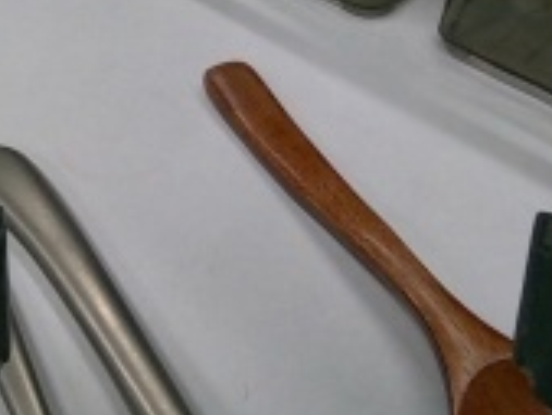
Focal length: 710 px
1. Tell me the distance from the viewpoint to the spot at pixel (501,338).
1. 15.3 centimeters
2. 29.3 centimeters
1
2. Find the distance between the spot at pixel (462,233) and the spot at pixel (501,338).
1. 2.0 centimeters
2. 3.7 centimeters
2
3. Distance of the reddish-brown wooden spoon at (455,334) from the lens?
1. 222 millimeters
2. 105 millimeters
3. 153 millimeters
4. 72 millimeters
3
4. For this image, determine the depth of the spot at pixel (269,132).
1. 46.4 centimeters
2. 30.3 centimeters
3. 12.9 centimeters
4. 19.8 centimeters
4
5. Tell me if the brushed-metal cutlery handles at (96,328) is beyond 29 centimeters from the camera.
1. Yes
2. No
2
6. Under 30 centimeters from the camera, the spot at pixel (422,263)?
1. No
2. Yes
2
